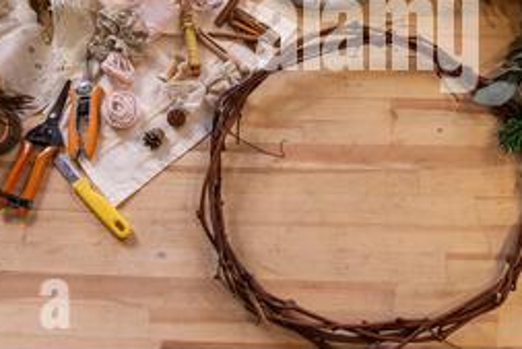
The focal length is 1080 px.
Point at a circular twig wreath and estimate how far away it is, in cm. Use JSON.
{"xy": [318, 321], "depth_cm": 144.9}
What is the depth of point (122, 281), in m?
1.51
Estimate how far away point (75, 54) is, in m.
1.66
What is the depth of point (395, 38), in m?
1.68
